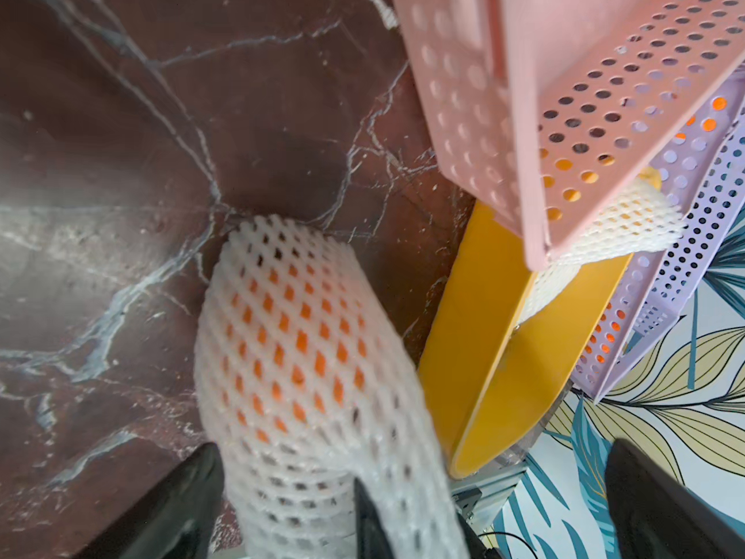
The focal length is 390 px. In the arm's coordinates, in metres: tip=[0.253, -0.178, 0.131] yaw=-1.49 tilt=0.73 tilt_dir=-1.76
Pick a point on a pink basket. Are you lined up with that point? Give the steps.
Pink basket: at (527, 4)
Going straight down, the gripper lands at: (297, 308)
Error right in the picture ~ 0.066 m
Error up in the picture ~ 0.082 m
Picture right, in the arm's axes = (cos(yaw), sin(yaw)) = (cos(-1.49), sin(-1.49)) = (0.081, -0.997)
Picture up, in the arm's axes = (-sin(yaw), cos(yaw)) = (0.997, 0.081)
Move = error right * picture right + error up * picture up = 0.066 * (0.081, -0.997) + 0.082 * (0.997, 0.081) = (0.087, -0.059) m
Goal = tip + move = (0.253, -0.178) + (0.087, -0.059) = (0.340, -0.237) m
Length of the move = sqrt(0.087**2 + (-0.059)**2) = 0.105 m
Lined up (within 0.02 m)? 0.105 >= 0.02, so no
